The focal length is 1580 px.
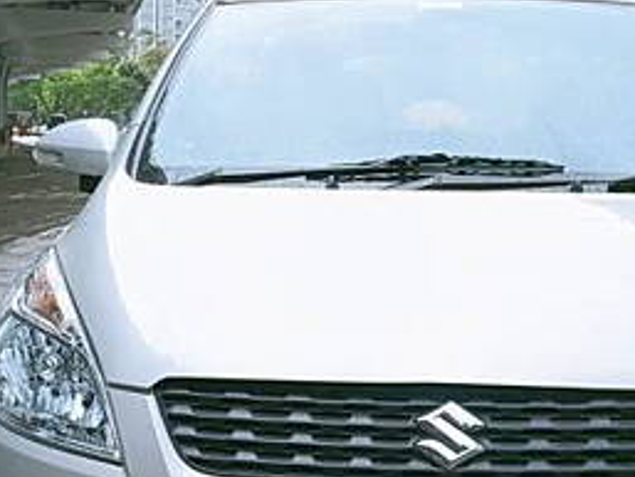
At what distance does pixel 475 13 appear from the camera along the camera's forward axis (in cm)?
407

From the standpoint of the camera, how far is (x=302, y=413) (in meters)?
2.49

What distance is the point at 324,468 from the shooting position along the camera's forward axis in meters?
2.45

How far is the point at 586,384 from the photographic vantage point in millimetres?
2478

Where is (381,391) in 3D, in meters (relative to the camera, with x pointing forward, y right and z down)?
(2.48, 0.10, 0.24)

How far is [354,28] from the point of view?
4.04 metres

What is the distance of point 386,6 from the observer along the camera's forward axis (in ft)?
13.5

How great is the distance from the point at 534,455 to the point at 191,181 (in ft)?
4.10

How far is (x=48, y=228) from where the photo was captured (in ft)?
65.5

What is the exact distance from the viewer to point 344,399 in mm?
2488

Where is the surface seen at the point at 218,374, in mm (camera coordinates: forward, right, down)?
(2531, -157, 217)

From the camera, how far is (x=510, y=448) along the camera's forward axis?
245 centimetres

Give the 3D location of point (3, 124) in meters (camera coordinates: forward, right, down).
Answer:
(76.80, -14.83, -5.34)
